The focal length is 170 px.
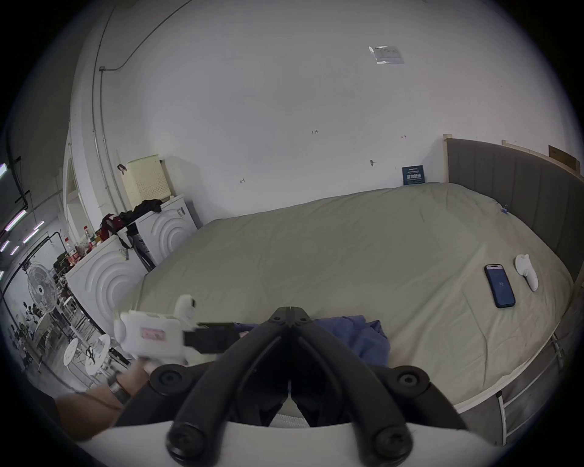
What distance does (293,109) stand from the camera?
974 millimetres

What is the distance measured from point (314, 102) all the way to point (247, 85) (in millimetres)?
516

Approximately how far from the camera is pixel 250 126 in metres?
1.08

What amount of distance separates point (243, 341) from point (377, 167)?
1260 mm

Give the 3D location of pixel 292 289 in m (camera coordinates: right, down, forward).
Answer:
(0.000, 0.161, 0.482)

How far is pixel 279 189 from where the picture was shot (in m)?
1.27

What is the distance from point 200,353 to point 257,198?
1252 mm

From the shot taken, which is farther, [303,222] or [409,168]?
[409,168]

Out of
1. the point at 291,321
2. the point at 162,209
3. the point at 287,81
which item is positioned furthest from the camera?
the point at 162,209

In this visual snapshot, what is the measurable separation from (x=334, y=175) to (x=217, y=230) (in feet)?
2.99

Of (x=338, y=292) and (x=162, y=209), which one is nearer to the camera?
(x=338, y=292)

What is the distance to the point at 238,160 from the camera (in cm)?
122.4

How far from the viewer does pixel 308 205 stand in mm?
1087

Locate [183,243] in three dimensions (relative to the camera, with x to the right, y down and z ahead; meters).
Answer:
(-0.809, 0.071, 1.125)

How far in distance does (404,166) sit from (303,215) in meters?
0.81

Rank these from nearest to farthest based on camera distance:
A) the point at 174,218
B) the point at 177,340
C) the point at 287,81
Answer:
the point at 177,340 → the point at 287,81 → the point at 174,218

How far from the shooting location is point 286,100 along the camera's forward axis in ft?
3.12

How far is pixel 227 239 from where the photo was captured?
37.20 inches

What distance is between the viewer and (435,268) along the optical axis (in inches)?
14.44

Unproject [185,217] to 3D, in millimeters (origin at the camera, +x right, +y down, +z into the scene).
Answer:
(-950, -143, 1357)

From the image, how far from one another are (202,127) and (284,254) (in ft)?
4.20

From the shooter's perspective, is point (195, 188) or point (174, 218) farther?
point (195, 188)

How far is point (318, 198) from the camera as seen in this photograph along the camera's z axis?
124.2 centimetres
